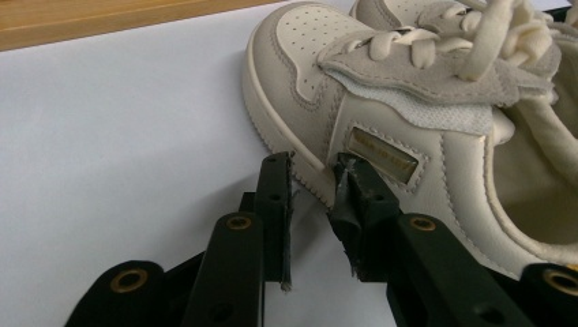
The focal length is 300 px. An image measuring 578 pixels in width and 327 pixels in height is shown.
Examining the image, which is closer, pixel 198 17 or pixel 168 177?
pixel 168 177

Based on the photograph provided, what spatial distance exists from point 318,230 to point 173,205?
6.0 centimetres

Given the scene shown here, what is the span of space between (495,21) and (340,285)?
10.0cm

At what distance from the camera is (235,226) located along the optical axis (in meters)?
0.069

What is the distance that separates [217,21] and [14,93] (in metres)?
0.105

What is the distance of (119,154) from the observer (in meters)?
0.122

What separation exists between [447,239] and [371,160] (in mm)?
38

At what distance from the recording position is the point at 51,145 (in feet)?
0.384

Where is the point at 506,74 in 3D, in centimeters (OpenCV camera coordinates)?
(6.0, -2.5, 8.1)

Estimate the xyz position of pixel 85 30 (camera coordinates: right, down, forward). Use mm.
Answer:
(-100, -65, 144)

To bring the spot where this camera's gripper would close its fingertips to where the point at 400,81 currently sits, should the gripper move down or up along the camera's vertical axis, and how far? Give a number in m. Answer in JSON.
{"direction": "up", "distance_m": 0.033}

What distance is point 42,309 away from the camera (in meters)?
0.092

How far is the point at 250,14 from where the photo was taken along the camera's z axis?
0.610 ft

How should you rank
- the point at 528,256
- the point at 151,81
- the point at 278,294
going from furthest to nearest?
the point at 151,81
the point at 278,294
the point at 528,256

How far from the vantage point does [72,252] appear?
0.101m

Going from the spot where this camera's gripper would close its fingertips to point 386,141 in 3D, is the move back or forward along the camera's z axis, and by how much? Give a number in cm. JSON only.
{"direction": "back", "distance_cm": 2.1}

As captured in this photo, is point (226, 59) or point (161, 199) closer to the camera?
point (161, 199)

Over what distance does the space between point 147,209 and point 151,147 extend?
2.8cm

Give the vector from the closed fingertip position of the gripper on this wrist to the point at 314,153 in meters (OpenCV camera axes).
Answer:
(0.000, -0.012, 0.004)

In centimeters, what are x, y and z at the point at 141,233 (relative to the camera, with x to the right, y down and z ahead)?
(-5.5, 2.6, 10.9)

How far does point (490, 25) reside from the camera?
0.236 feet

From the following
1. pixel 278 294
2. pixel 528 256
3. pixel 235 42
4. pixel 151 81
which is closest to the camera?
pixel 528 256

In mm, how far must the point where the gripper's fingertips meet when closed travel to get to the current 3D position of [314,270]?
36

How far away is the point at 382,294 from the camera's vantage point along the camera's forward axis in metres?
0.118

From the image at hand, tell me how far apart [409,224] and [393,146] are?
2.9 centimetres

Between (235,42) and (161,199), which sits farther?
(235,42)

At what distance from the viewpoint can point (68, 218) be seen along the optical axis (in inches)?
4.17
